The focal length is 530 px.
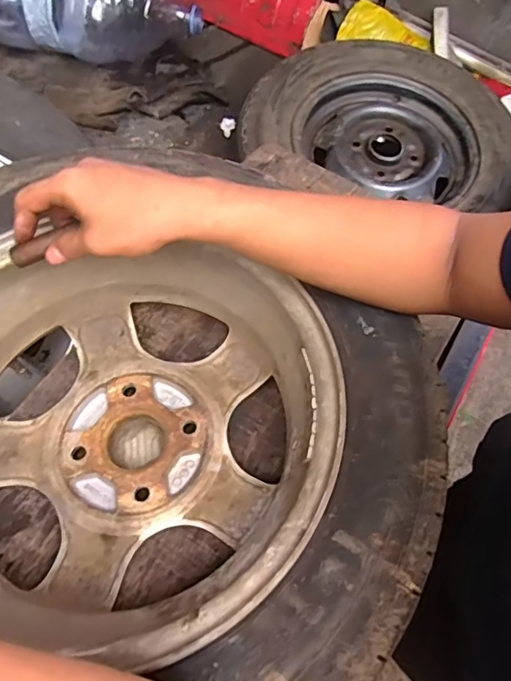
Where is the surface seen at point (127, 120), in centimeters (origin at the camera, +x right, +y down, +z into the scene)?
(-26.3, -47.0, 115.1)

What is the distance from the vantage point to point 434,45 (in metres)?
1.093

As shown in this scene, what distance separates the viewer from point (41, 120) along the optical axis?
2.171ft

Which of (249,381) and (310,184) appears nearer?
(249,381)

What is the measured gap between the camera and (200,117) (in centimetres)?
115.8

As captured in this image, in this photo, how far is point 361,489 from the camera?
375 mm

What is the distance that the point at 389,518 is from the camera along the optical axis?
362mm

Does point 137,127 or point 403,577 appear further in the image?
point 137,127

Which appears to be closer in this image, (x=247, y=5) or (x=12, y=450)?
(x=12, y=450)

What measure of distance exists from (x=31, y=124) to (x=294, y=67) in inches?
21.46

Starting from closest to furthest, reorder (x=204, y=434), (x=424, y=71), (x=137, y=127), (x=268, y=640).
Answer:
(x=268, y=640) < (x=204, y=434) < (x=424, y=71) < (x=137, y=127)

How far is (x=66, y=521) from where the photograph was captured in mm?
491

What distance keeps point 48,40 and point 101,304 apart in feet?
2.703

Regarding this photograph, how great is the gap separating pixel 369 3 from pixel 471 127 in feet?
1.257

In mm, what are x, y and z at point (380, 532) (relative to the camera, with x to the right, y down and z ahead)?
(87, 129, 358)

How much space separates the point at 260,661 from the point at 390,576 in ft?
0.312

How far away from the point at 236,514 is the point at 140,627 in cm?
13.6

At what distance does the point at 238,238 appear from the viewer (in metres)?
0.388

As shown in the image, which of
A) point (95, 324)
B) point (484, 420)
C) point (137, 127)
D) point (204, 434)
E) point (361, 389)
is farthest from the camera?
point (484, 420)

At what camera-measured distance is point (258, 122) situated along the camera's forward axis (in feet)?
3.091

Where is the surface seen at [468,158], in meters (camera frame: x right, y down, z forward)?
(0.414, -0.350, 0.969)

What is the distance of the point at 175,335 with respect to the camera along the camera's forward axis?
60.4cm

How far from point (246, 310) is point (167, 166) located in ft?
0.498
